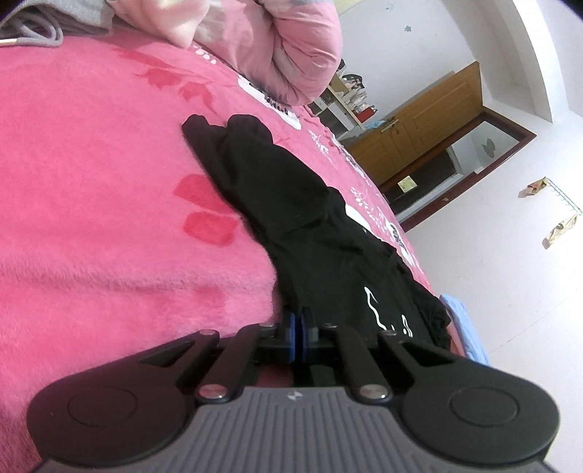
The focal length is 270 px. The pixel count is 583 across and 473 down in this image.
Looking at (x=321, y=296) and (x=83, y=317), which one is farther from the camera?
(x=321, y=296)

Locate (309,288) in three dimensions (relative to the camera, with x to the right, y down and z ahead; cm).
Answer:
(1.0, 2.6, 18.5)

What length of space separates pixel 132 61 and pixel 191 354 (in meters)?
0.27

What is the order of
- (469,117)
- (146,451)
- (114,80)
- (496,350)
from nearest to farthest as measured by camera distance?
(146,451), (114,80), (496,350), (469,117)

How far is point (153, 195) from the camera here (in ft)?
0.41

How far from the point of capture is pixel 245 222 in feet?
0.59

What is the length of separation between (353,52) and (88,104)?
2.47m

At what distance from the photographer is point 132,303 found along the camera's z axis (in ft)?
0.28

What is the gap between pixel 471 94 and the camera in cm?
189.2

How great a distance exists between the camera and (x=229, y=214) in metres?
0.17

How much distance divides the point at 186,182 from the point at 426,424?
0.540ft

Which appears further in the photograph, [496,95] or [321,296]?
[496,95]

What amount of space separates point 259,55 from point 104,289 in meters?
0.55

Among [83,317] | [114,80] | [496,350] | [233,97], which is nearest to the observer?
[83,317]

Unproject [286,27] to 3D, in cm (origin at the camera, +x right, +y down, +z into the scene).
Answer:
(-1.5, -43.6, 40.2)

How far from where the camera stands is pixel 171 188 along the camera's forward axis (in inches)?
5.47

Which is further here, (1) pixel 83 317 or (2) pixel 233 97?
(2) pixel 233 97

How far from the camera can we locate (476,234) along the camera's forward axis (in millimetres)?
1674

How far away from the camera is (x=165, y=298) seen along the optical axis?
0.10m

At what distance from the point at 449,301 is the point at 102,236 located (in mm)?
758

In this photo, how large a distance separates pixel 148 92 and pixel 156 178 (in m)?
0.12

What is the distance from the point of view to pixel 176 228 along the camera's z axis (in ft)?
0.41

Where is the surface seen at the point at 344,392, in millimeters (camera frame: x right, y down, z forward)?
(12, 35, 60)
